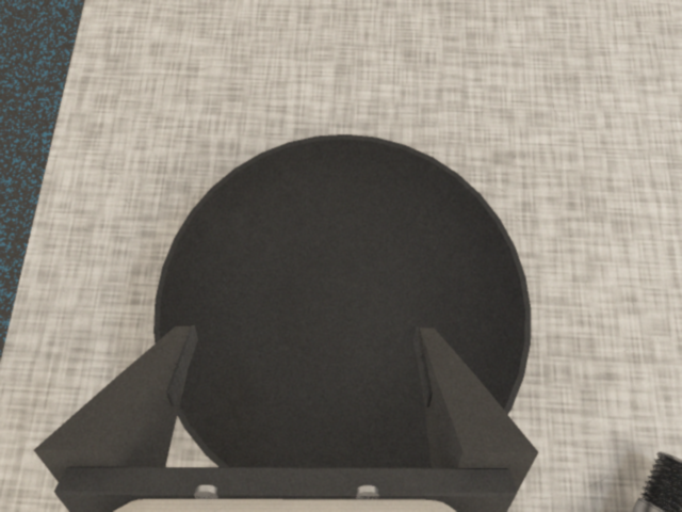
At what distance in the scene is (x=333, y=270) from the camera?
0.27 metres

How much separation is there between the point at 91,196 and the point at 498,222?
10.08 inches

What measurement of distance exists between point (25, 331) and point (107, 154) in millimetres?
124

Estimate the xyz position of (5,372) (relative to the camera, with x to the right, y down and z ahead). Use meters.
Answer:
(-0.201, 0.070, 0.257)

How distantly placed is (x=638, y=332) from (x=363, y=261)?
170 millimetres

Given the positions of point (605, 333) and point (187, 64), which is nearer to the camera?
point (605, 333)

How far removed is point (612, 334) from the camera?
0.26m

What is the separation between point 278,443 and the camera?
8.81 inches

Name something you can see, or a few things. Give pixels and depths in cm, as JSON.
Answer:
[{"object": "bowl", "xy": [337, 303], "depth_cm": 26.0}]

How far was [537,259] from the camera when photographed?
0.881ft

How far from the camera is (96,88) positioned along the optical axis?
0.995 ft

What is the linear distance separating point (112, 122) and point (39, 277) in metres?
0.11

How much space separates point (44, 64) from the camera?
1.42 m

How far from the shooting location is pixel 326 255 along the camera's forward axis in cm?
26.7

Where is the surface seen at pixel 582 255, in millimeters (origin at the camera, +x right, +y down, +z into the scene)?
(152, 0, 269)

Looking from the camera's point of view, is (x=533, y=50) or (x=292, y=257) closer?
(x=292, y=257)

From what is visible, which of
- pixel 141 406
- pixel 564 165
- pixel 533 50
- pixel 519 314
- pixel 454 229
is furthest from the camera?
pixel 533 50

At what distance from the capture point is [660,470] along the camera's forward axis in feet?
0.72
